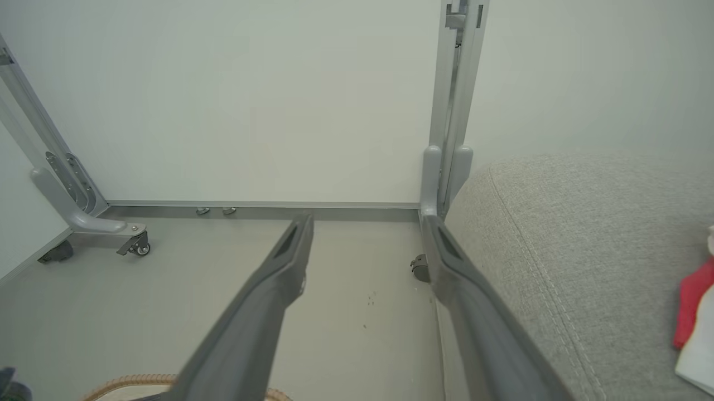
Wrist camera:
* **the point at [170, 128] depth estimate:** 653 mm
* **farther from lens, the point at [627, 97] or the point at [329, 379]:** the point at [627, 97]
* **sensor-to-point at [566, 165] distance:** 294 mm
